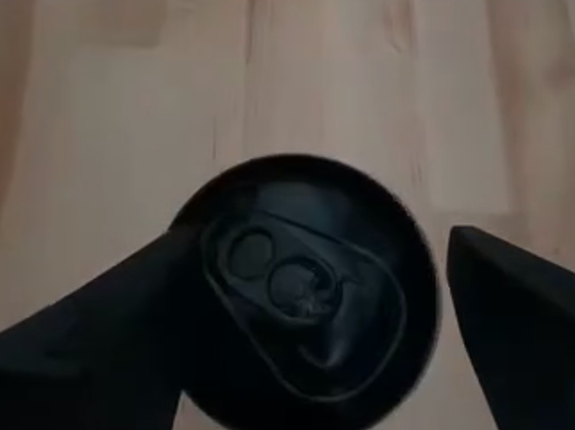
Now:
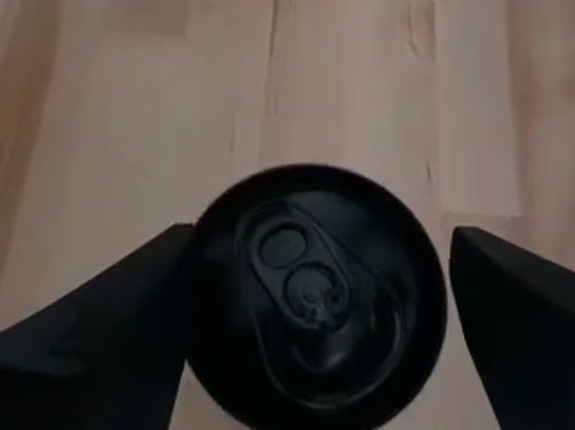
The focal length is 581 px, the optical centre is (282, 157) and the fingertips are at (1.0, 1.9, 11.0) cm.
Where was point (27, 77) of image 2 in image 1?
[0, 93]
